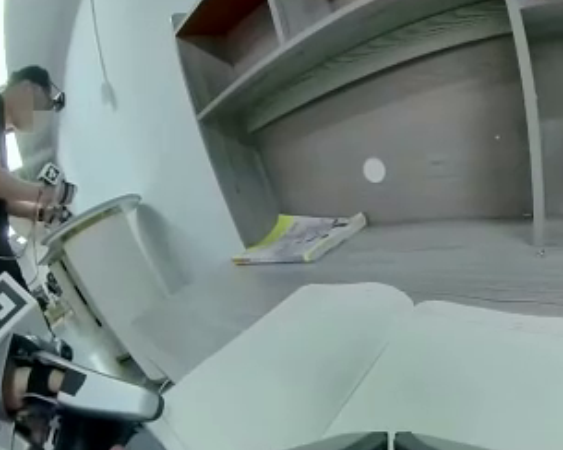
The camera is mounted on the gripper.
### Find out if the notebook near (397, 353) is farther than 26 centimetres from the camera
No

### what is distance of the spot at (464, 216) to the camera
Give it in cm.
42.6 centimetres

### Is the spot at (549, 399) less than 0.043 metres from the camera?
No

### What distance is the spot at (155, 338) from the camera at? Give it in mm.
449 millimetres

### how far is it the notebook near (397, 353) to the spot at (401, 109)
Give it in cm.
42.7 centimetres

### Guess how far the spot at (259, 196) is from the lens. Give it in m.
0.763 metres

